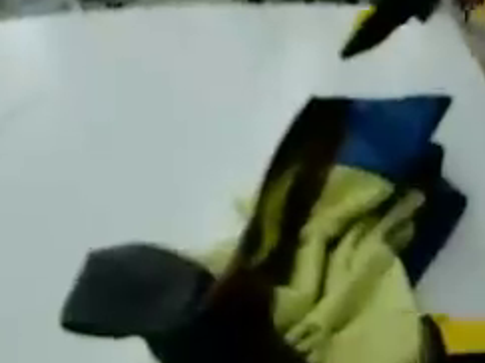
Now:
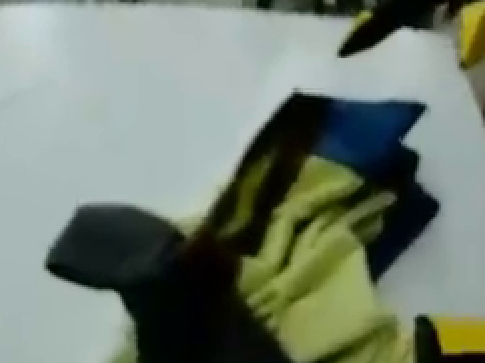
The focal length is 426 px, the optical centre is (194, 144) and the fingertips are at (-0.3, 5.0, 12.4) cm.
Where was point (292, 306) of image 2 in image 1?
[334, 336]
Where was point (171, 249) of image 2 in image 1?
[201, 292]
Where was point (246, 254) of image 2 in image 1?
[278, 283]
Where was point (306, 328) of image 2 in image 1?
[351, 358]
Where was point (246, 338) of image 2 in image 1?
out of view
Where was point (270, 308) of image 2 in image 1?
[310, 341]
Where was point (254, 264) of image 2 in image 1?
[288, 294]
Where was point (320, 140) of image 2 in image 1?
[344, 147]
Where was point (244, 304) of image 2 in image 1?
[282, 340]
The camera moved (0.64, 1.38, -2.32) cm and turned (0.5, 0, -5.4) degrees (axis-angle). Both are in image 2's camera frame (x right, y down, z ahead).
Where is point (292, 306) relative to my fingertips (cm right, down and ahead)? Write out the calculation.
In image 1: (334, 336)
Lens distortion: too large to triangulate
Depth ≈ 18.7 cm
Right of the camera ≈ 4.6 cm
Down from the camera ≈ 7.6 cm
From the fingertips = (right, down, depth) - fingertips = (4.6, 7.6, 18.7) - (-0.3, 5.0, 12.4) = (4.9, 2.6, 6.3) cm
Between the fingers? no
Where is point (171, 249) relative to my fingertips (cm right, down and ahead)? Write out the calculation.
In image 1: (201, 292)
Lens distortion: too large to triangulate
Depth ≈ 18.7 cm
Right of the camera = (x - centre x) * depth / focal length = (171 - 194) * 18.7 / 426 = -1.0 cm
Down from the camera = (y - centre y) * depth / focal length = (249 - 144) * 18.7 / 426 = 4.6 cm
From the fingertips = (right, down, depth) - fingertips = (-1.0, 4.6, 18.7) - (-0.3, 5.0, 12.4) = (-0.7, -0.4, 6.3) cm
Between the fingers? no
